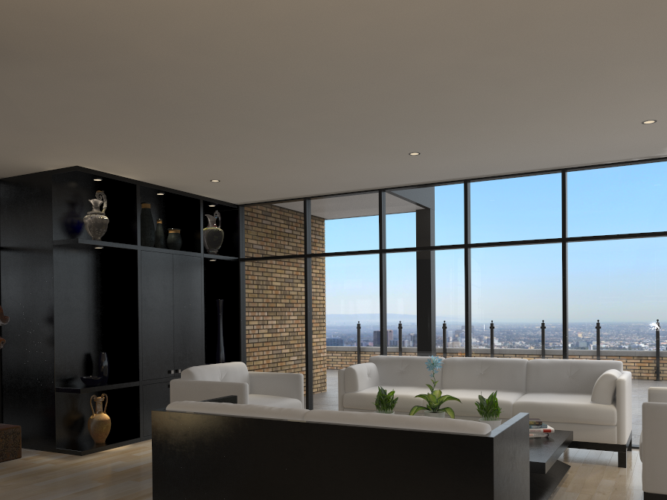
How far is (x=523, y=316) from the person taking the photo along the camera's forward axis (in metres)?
6.80

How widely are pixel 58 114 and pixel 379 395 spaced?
10.5 ft

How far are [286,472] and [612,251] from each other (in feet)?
14.6

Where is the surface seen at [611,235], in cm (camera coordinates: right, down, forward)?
(267, -13, 645)

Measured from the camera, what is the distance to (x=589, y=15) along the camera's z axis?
3.35m

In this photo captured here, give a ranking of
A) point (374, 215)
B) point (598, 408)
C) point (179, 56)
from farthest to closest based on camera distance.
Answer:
point (374, 215) > point (598, 408) > point (179, 56)

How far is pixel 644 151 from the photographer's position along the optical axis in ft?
20.0

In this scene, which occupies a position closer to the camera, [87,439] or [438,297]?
[87,439]

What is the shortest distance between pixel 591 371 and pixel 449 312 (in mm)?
1624

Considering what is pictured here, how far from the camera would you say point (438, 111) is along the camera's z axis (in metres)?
4.82

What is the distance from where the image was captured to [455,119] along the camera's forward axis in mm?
5003

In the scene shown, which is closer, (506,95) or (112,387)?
(506,95)

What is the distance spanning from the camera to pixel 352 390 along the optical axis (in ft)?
21.6

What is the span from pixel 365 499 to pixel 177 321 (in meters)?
4.60

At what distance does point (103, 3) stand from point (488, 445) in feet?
8.73

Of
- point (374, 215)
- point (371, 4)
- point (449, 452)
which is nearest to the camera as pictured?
point (449, 452)

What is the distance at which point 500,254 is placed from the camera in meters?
6.97

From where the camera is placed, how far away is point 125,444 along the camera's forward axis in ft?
21.2

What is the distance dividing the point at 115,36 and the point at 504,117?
9.26 ft

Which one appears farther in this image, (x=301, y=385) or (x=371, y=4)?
(x=301, y=385)

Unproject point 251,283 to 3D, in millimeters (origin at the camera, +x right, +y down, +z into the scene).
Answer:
(-1053, 434, 8392)

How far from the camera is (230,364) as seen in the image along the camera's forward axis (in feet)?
20.5

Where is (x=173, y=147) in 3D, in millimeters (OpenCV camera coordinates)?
(-1359, -859, 5655)
